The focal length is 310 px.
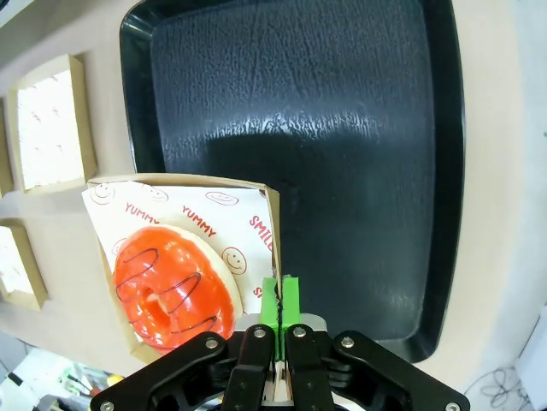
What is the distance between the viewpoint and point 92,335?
403 mm

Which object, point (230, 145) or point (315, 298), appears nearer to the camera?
point (230, 145)

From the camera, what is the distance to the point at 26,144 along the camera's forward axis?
11.90 inches

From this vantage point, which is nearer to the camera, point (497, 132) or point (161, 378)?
point (161, 378)

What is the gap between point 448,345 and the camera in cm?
31.0

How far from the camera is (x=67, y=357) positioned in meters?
0.45

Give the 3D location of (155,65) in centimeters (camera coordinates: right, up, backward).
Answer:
(-11.4, 13.7, -25.4)

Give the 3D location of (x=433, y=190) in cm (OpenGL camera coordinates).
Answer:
(13.8, 1.9, -25.1)

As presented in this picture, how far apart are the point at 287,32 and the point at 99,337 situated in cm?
47.9

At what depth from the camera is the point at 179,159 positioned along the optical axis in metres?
0.28

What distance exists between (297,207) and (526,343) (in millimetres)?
366

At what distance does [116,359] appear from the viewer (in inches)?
16.16

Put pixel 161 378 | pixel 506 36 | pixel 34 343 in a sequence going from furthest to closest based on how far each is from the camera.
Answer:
pixel 34 343 → pixel 506 36 → pixel 161 378

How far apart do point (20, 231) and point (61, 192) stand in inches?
4.96

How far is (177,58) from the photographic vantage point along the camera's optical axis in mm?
250

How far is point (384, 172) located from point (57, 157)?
362 mm

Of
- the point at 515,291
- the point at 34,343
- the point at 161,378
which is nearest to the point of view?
the point at 161,378

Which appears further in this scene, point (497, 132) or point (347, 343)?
point (497, 132)

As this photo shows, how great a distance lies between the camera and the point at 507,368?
0.31 meters

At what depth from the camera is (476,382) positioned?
1.067 feet

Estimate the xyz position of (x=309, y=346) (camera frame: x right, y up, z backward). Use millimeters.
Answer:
(10, -43, -94)

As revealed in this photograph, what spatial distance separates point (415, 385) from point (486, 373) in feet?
1.29

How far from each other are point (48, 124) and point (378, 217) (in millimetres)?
385
